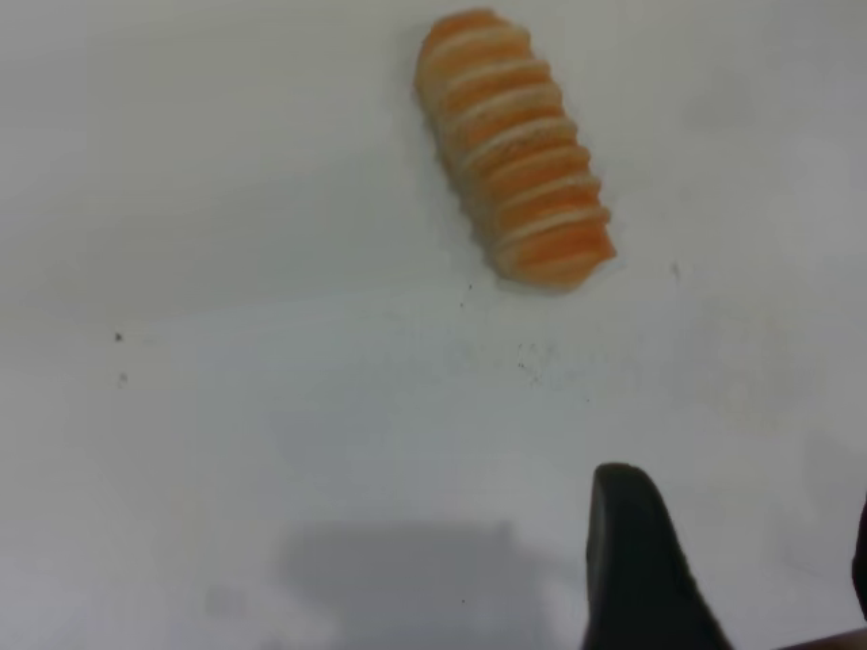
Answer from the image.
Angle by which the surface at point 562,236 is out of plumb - 73 deg
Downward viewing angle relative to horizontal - 75 deg
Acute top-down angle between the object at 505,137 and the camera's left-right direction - 69 deg
